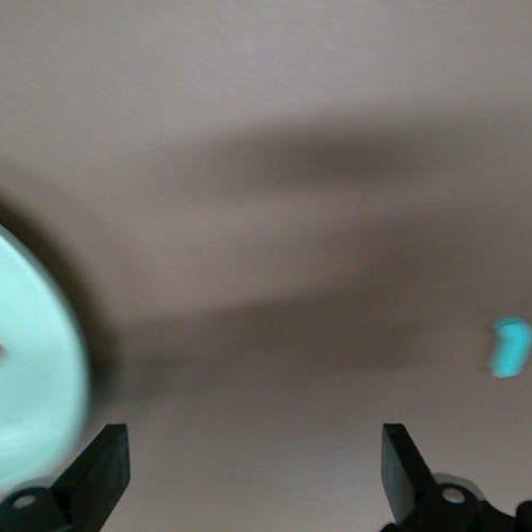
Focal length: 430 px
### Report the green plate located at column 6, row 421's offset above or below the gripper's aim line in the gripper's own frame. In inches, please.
1.5 inches down.

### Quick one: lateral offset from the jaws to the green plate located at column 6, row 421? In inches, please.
6.3 inches left.

